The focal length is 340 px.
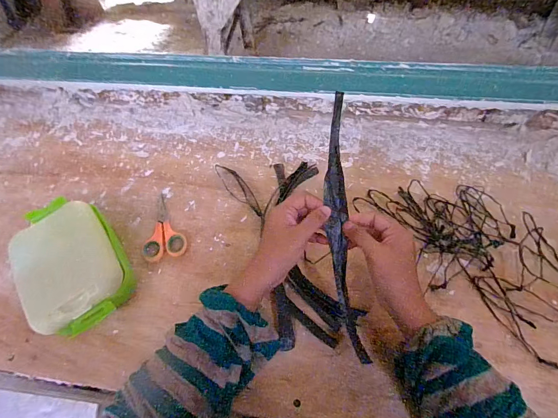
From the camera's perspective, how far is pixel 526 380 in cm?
38.3

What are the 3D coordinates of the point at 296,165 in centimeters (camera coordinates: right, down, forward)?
(2.8, -7.3, 56.4)

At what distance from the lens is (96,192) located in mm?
563

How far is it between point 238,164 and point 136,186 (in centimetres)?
17.2

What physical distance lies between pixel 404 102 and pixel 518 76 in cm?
19.4

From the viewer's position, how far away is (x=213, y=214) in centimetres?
52.7

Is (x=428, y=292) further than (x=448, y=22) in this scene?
No

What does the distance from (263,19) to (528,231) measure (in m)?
2.20

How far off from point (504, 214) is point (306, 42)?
198.1cm

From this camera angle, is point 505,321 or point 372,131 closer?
point 505,321

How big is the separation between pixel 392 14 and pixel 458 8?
38.5cm

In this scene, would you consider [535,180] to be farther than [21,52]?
No

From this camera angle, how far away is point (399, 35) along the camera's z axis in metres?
2.19

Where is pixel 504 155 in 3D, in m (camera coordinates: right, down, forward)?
(0.366, -0.087, 0.553)

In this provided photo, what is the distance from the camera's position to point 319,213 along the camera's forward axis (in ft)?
1.29

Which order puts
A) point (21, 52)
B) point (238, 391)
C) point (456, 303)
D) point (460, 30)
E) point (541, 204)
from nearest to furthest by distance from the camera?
point (238, 391) < point (456, 303) < point (541, 204) < point (21, 52) < point (460, 30)

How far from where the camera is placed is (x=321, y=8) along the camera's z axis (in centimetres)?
218.6

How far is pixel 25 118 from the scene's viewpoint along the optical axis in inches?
26.47

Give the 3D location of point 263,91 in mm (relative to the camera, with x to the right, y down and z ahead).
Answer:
(-27, -209, 606)

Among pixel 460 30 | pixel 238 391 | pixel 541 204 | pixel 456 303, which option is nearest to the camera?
pixel 238 391

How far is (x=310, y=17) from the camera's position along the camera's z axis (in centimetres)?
219.3

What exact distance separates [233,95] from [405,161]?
327 mm

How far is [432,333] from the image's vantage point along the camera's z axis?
33.7cm
